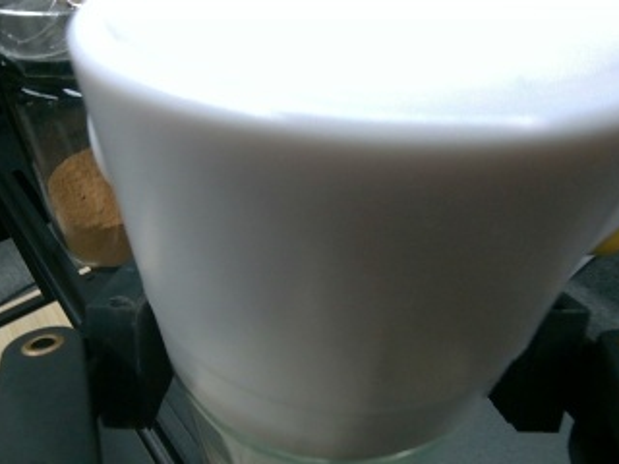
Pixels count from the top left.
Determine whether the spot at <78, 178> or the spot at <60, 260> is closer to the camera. The spot at <78, 178>.
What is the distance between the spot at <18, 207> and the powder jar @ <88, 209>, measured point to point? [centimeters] Approx. 7.0 centimeters.
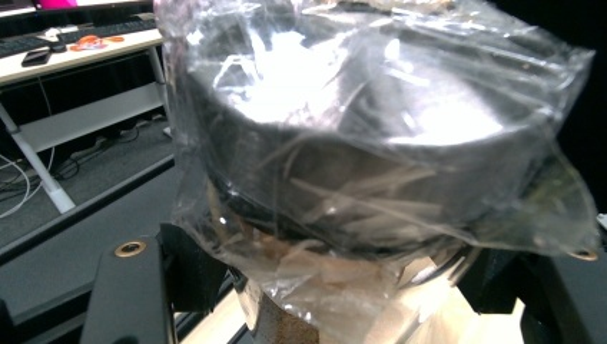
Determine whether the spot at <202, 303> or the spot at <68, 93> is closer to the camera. The spot at <202, 303>.
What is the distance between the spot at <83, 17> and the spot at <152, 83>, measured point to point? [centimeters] Approx. 45.9 centimeters.
